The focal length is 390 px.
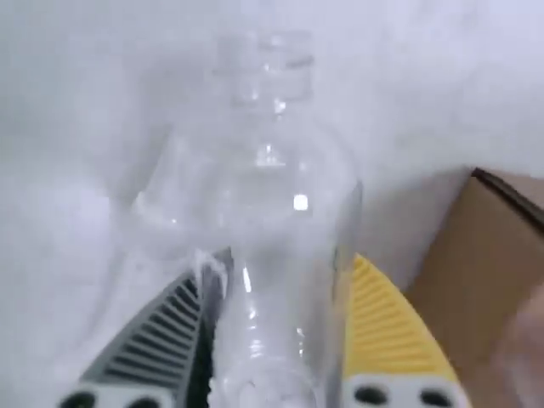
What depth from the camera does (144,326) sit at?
10.4cm

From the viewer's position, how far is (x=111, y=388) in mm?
84

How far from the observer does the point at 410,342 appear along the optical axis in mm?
100

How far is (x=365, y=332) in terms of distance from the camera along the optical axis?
0.10 m

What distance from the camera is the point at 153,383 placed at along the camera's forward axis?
3.49 inches

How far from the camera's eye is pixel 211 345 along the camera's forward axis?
4.31 inches

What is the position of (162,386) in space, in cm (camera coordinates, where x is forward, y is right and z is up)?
(8.8, -2.4, -4.2)

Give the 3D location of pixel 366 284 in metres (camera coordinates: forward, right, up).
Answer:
(0.123, 0.032, -0.026)

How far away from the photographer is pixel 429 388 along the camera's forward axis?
0.09 meters

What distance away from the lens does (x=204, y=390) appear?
0.10m

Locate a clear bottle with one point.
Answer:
(256, 178)

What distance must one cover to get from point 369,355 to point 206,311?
0.05 metres
